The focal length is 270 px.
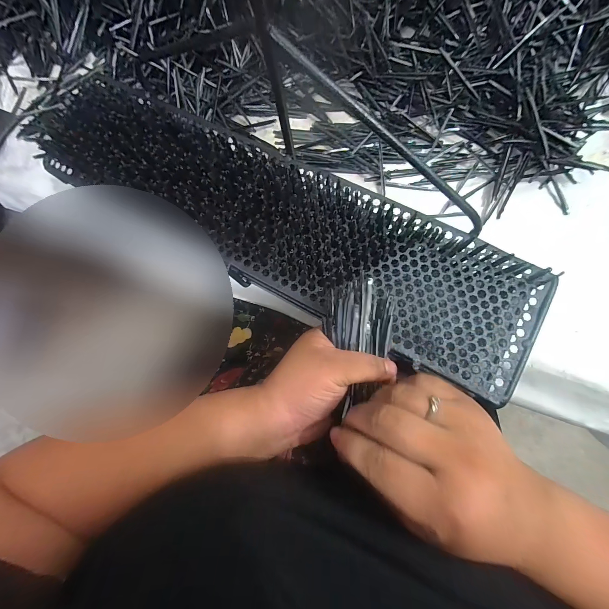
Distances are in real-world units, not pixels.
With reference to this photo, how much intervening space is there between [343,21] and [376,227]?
0.34 meters

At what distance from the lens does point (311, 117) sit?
42.1 centimetres

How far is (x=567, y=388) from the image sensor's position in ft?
1.07

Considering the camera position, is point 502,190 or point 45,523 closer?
point 45,523

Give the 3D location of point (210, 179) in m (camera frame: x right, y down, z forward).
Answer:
(-0.102, -0.135, 0.297)

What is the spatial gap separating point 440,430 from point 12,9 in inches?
33.59

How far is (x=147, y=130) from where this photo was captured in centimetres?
31.6

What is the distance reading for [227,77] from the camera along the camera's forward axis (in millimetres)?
419

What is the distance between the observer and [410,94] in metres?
0.39

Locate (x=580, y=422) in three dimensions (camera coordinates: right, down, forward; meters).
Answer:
(0.343, 0.147, 0.341)

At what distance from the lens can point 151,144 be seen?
312 millimetres

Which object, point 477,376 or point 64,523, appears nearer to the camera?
point 64,523

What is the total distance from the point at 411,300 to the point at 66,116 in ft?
1.52

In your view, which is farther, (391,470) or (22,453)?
(22,453)

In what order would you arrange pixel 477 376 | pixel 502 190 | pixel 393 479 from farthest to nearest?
1. pixel 502 190
2. pixel 477 376
3. pixel 393 479

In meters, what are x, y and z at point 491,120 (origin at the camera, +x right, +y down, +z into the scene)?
(0.251, -0.247, 0.369)

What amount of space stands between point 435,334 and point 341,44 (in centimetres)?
43.3

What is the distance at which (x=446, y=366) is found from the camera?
267 millimetres

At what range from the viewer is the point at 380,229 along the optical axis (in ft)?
0.96

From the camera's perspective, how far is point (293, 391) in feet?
0.69

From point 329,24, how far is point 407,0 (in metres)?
0.11

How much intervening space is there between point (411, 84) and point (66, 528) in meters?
0.59

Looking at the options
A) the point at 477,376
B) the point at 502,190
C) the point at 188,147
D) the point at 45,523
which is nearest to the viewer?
the point at 45,523
